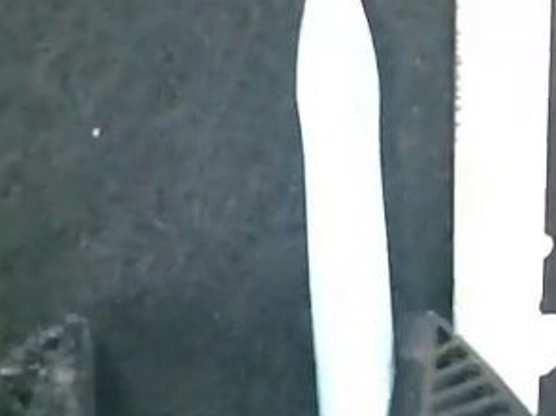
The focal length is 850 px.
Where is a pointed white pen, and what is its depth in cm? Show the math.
Pixel: (338, 64)
Edge pixels: (314, 330), (393, 325)
Span in pixels = sqrt((393 - 314)^2 + (330 - 325)^2) = 79 px
Actual span: about 1.2 cm
Depth = focal length * actual span / span in pixels = 850 * 1.2 / 79 = 12.9 cm
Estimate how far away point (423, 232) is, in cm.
13.3
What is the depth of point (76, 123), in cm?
12.7
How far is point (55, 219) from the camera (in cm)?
12.9
